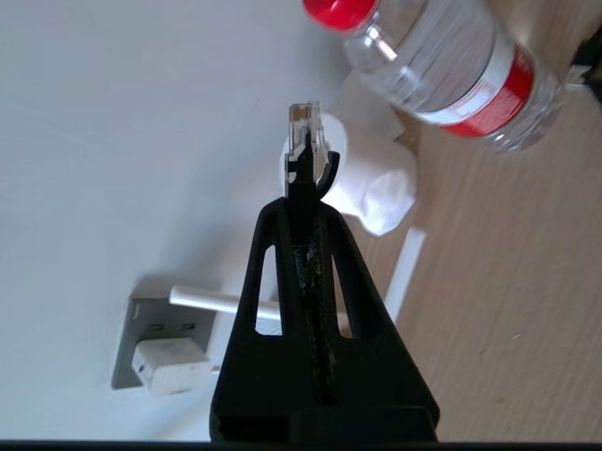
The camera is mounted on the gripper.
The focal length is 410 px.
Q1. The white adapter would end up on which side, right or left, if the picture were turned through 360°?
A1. left

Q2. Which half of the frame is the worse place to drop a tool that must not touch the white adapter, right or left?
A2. left

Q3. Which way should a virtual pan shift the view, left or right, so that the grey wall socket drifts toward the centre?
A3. left

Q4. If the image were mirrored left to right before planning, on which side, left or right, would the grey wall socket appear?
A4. right

